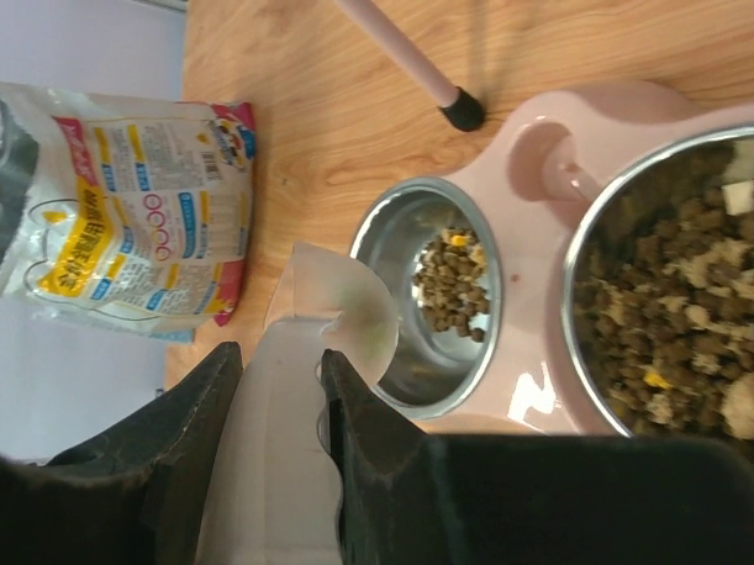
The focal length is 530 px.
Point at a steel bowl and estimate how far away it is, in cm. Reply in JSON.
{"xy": [432, 376], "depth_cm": 31.4}
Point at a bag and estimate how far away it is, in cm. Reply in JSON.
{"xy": [109, 215], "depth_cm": 49.5}
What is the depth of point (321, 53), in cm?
50.3
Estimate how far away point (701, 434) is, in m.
0.186
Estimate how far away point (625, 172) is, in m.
0.190
